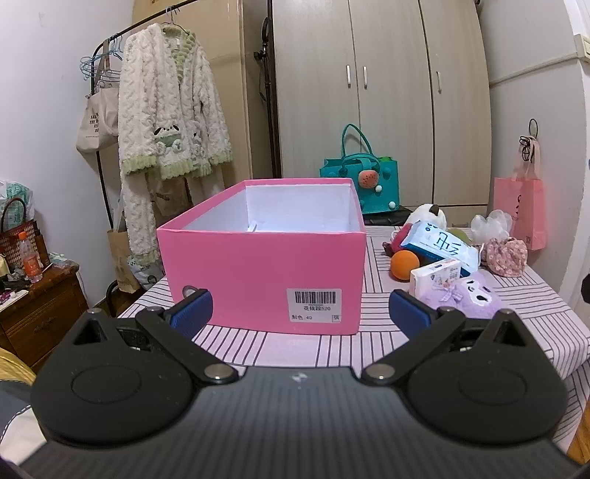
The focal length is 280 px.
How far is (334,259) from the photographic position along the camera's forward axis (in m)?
0.23

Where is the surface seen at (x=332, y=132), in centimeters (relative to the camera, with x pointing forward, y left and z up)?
(113.8, -15.3, 41.0)

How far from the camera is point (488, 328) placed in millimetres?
68

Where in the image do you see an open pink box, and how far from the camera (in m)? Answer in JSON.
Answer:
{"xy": [257, 272], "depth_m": 0.246}

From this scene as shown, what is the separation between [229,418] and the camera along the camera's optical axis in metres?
0.04

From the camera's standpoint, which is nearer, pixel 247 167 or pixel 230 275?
pixel 230 275

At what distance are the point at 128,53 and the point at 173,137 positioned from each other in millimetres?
389

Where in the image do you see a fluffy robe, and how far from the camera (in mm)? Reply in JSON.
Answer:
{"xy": [170, 110], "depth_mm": 876}

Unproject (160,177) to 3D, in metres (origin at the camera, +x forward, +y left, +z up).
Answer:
(0.903, 0.496, 0.183)

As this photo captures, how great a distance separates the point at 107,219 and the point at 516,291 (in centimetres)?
169.2

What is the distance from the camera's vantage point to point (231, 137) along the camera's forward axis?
50.52 inches

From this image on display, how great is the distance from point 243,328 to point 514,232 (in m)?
1.10

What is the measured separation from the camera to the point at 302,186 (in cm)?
50.1

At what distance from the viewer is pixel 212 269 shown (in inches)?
10.00

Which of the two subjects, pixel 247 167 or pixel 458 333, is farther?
pixel 247 167

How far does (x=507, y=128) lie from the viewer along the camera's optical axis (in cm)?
95.9

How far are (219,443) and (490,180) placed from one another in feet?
5.04

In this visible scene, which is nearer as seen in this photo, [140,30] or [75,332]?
[75,332]

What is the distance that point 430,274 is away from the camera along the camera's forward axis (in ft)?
0.94
